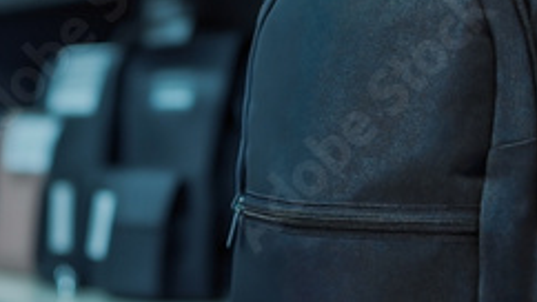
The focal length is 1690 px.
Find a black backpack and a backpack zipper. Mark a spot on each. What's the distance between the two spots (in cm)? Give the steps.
Black backpack: at (458, 169), depth ≈ 130.6 cm
Backpack zipper: at (358, 218), depth ≈ 134.0 cm
Gap in the image plane ≈ 8.7 cm
Depth gap = 134.0 − 130.6 = 3.4 cm
Total distance = √(gap in the image plane² + depth gap²) = √(8.7² + 3.4²) = 9.3 cm
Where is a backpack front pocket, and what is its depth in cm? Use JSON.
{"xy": [360, 294], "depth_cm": 133.1}
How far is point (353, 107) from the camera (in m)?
1.35
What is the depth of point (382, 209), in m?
1.33
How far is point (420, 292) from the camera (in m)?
1.31
